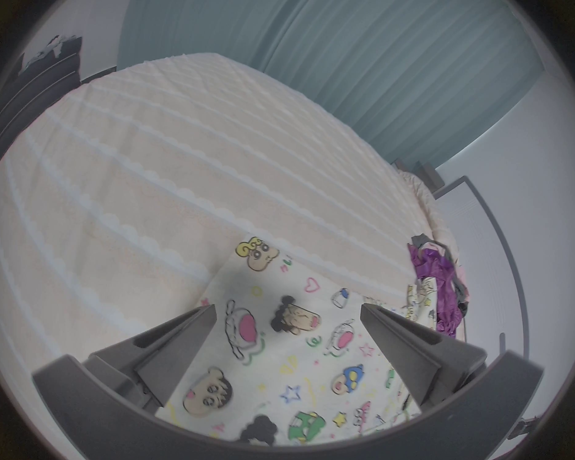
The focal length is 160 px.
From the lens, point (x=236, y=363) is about 12.5 cm away.
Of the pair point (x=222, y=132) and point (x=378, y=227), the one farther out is point (x=378, y=227).
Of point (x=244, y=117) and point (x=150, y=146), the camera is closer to point (x=150, y=146).
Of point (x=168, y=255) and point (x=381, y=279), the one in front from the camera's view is point (x=168, y=255).
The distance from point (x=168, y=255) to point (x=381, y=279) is 36.8 cm.
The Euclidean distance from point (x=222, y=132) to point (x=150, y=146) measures 13.6 cm.
